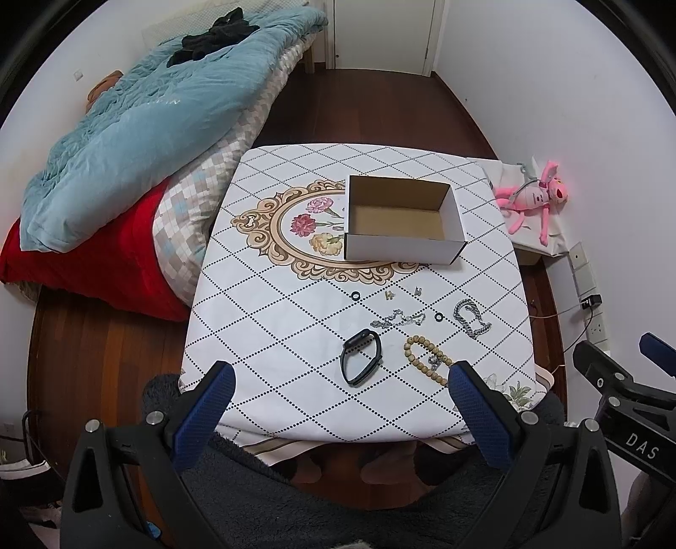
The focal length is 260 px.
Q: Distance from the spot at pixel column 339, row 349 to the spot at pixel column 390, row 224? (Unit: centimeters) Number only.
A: 22.2
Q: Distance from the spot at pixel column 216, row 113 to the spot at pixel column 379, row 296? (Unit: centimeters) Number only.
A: 52.8
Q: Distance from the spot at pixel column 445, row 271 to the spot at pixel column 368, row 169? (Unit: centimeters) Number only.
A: 25.3
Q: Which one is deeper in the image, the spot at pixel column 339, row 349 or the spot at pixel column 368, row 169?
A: spot at pixel column 368, row 169
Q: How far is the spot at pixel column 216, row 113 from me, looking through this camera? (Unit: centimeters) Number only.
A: 43.8
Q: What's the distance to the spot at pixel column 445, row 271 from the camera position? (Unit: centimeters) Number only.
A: 39.0
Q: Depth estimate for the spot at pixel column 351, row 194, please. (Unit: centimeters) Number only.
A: 41.5
